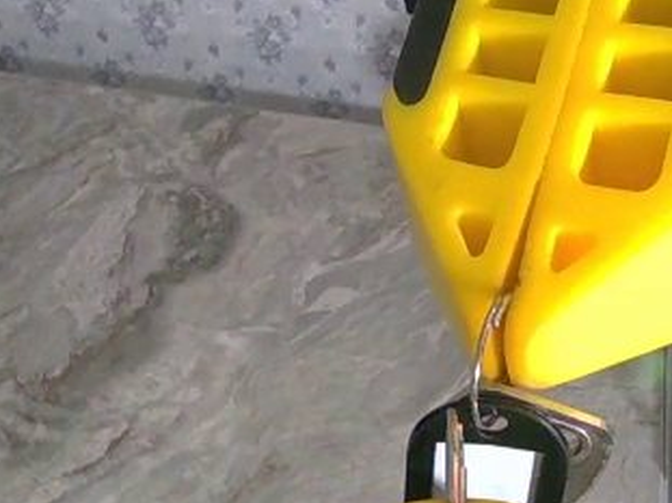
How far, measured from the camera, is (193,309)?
20.71 inches

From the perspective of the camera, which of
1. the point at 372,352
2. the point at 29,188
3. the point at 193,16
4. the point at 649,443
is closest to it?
the point at 649,443

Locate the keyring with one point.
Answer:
[485, 348]

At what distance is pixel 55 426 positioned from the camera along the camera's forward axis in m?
0.452

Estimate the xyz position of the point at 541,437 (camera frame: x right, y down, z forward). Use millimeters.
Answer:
(26, 24, 106)

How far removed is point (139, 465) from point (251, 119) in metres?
0.370

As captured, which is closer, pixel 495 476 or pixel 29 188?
pixel 495 476

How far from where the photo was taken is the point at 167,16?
32.30 inches

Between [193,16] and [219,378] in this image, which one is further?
[193,16]

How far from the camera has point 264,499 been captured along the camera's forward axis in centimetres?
40.8

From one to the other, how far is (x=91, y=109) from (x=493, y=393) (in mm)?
694

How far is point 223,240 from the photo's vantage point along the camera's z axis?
1.915 feet

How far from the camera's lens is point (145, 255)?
1.876ft

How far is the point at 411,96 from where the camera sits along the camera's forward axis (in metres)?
0.117

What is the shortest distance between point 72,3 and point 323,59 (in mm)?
254

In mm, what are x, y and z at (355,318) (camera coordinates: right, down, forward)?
(13, 40, 513)

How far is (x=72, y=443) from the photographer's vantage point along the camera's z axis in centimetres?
44.2

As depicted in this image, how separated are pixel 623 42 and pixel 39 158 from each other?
24.77 inches
